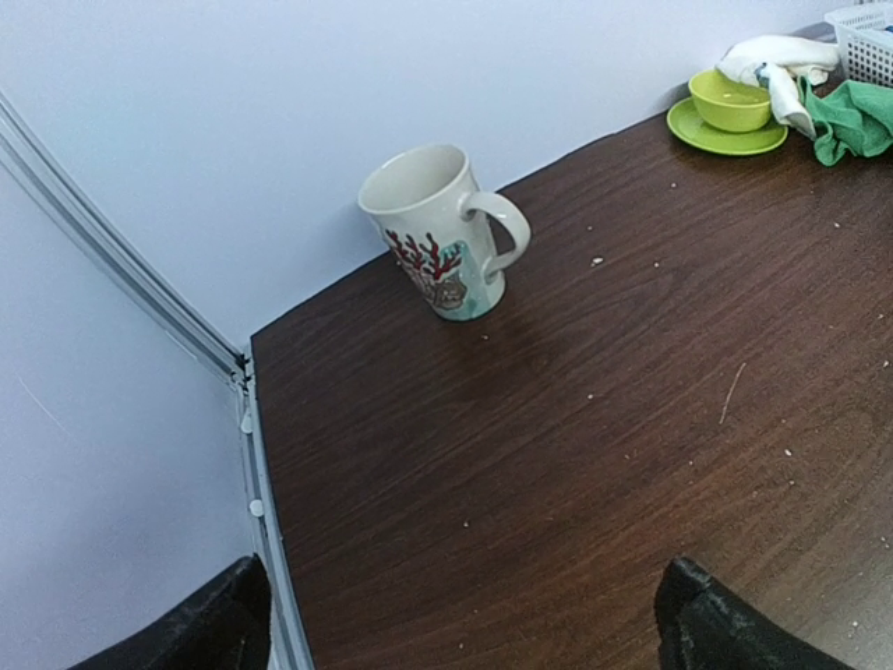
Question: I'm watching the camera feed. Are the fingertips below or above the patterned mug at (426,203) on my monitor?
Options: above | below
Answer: below

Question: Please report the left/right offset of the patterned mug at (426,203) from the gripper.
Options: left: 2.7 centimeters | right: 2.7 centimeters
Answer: left: 2.7 centimeters

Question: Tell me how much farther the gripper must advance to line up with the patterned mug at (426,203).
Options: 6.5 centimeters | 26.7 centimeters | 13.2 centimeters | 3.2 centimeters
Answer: 26.7 centimeters

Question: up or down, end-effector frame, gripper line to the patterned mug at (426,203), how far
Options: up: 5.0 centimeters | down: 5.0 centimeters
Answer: up: 5.0 centimeters

